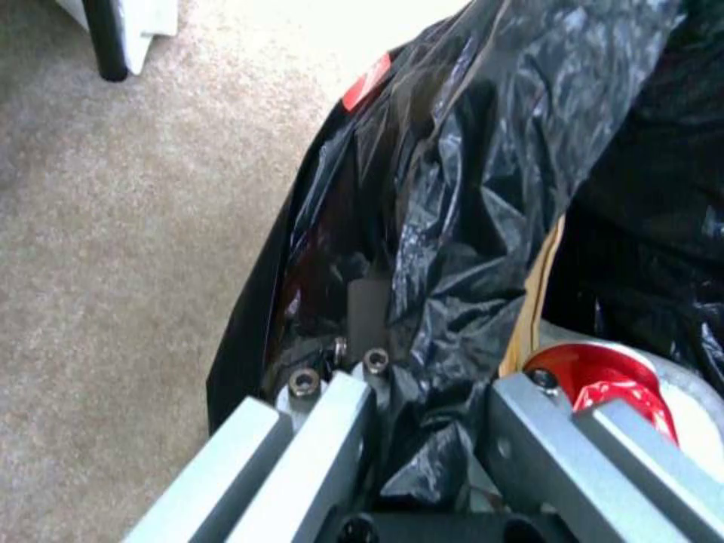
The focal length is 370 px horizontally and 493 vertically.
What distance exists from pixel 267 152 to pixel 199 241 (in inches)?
4.56

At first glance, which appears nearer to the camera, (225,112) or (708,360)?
(708,360)

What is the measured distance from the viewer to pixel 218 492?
69mm

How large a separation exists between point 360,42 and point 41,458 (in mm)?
520

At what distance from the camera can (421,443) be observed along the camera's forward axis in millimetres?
87

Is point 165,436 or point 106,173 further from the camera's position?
point 106,173

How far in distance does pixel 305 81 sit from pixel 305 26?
8.0 cm

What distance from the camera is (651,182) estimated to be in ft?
0.549

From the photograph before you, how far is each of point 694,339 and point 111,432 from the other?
397mm

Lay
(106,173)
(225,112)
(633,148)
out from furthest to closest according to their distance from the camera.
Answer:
(225,112)
(106,173)
(633,148)

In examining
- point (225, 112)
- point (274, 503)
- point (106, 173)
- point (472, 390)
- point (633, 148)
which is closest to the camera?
point (274, 503)

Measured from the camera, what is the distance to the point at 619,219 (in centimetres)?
18.6

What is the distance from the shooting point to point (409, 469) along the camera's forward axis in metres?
0.085

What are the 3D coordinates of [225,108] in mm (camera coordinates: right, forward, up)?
(-158, 428, 142)

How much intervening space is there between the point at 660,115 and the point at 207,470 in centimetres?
18.3

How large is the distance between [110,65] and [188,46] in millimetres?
92

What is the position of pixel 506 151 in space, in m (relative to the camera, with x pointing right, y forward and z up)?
(0.035, 0.088, 0.022)

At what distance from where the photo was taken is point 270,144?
1.434 ft

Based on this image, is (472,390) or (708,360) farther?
(708,360)

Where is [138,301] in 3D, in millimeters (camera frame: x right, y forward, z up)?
(-203, 333, -21)

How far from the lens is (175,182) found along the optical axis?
37.8 centimetres

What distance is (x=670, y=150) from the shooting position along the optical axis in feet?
0.513

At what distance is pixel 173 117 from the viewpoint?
1.308ft
